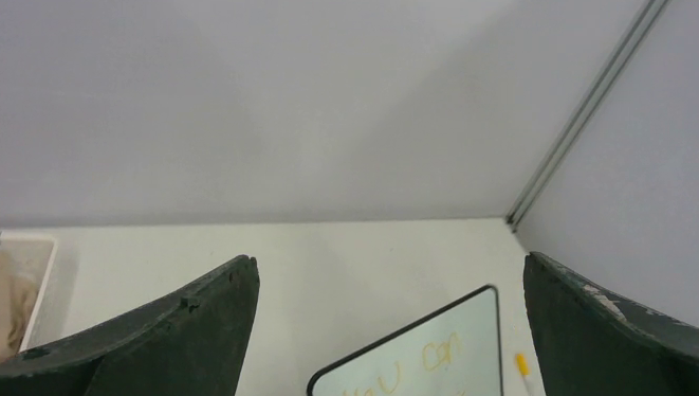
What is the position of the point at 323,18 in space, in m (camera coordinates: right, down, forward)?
(-0.035, -0.252, 0.653)

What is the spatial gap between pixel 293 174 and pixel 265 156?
6.5 cm

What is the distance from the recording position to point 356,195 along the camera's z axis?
91.1 centimetres

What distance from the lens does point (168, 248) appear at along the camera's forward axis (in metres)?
0.78

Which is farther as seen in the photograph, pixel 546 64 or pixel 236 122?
pixel 546 64

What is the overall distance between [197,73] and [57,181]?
0.27 m

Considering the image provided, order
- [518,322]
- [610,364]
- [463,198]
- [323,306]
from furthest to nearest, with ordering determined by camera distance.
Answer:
[463,198]
[518,322]
[323,306]
[610,364]

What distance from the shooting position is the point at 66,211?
753 mm

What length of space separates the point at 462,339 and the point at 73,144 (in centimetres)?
60.2

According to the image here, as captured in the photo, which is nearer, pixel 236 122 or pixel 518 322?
pixel 236 122

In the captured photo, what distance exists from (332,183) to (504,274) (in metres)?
0.41

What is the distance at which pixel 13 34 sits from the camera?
0.57m

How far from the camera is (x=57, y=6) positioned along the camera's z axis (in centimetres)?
56.2

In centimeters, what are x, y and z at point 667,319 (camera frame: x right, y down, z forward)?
(6.3, 2.4, 8.3)

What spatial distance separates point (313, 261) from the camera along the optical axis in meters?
0.83

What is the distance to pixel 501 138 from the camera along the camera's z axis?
91.6 centimetres

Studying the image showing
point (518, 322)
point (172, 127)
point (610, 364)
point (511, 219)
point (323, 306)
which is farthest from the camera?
point (511, 219)

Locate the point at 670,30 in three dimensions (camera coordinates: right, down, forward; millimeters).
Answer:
(567, -297, 753)

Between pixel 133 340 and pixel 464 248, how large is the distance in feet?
3.03

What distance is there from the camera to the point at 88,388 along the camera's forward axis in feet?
0.23

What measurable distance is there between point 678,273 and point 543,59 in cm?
45.1

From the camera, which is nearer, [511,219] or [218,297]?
[218,297]

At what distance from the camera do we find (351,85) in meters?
0.74
